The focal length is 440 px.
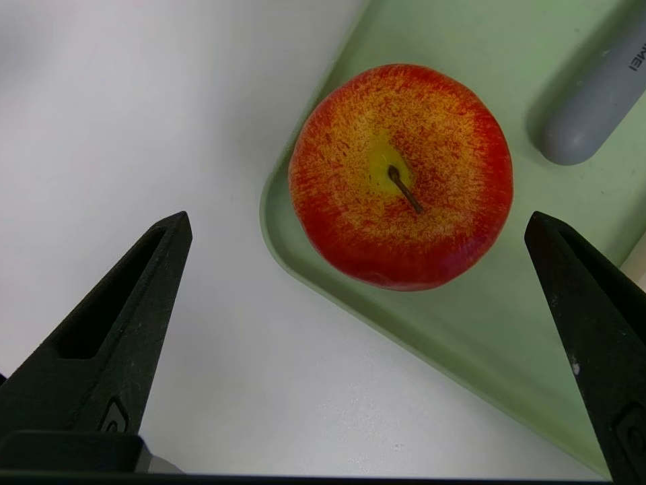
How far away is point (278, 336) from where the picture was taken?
227 mm

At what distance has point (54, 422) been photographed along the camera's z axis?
0.202ft

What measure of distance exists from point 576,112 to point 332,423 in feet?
0.59

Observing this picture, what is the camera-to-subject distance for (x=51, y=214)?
0.25m

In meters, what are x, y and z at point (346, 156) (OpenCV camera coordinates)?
(0.007, -0.027, 0.140)

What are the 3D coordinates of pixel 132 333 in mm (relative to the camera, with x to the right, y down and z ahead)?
(-36, 17, 82)

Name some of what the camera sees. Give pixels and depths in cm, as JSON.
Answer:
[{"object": "apple", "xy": [401, 177], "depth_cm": 14.3}, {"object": "grey handle", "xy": [608, 81], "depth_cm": 16.1}]

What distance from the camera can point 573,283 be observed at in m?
0.09

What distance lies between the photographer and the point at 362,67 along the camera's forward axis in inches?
7.81

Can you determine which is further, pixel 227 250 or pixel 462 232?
pixel 227 250

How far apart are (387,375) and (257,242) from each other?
93mm

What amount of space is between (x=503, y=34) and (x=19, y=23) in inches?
10.11

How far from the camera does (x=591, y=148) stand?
6.55 inches

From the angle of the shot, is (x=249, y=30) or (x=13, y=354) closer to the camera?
(x=249, y=30)

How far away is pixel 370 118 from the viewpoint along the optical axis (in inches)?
5.42

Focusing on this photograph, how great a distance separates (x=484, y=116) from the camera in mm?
133

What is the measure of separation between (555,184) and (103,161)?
0.749ft
